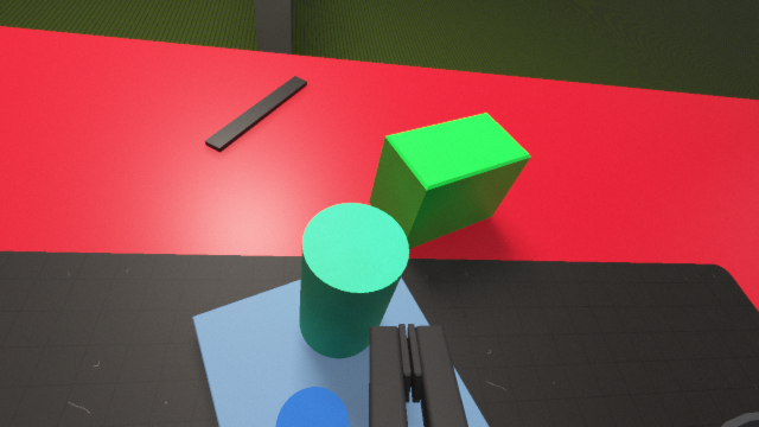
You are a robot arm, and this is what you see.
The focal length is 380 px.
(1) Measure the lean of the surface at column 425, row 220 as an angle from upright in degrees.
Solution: 0
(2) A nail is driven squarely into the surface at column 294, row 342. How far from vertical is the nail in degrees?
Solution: 0
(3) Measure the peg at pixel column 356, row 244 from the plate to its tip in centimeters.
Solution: 7.0
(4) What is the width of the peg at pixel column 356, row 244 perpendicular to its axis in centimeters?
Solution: 4.1
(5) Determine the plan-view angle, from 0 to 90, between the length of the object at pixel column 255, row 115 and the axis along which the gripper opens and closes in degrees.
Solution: 62
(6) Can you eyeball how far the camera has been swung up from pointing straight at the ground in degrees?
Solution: 40
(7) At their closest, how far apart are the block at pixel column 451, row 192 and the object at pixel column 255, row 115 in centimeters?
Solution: 11.2
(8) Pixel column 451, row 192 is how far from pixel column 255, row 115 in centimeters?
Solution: 17.5
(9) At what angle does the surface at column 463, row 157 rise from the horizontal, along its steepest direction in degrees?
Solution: 0
